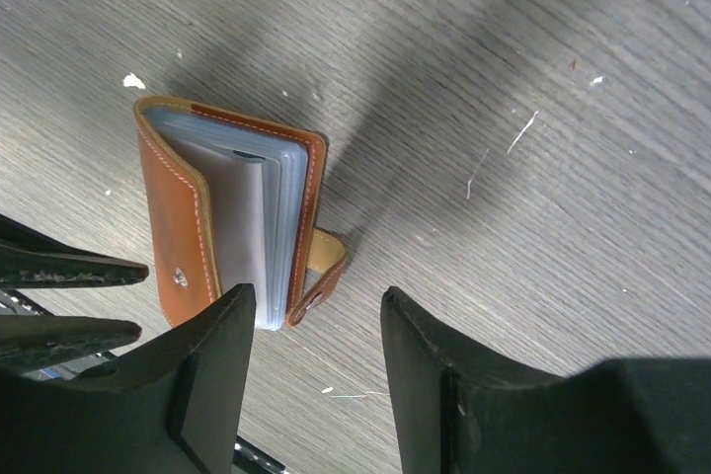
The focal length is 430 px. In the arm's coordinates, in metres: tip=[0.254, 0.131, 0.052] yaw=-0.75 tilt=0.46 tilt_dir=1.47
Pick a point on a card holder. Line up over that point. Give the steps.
Card holder: pixel (188, 269)
Going straight down, the gripper lands at: (345, 236)
Gap right in the image: about -0.040 m
Gap up in the image: about 0.012 m (measured in the arm's xy plane; from this camera angle, the point appears below the landing spot)
Image right, in the arm's axes = (cos(yaw), sin(yaw)) = (cos(-0.75), sin(-0.75)) = (0.732, -0.682)
Image up, in the arm's axes = (-sin(yaw), cos(yaw)) = (0.682, 0.732)
Move = gap right * image right + gap up * image up = -0.040 * (0.732, -0.682) + 0.012 * (0.682, 0.732) = (-0.021, 0.036) m
Target = tip + move = (0.254, 0.131) + (-0.021, 0.036) = (0.233, 0.167) m
Distance to move = sqrt((-0.021)^2 + 0.036^2) = 0.042 m
Lined up before the move (within 0.02 m)? 0.042 >= 0.02, so no
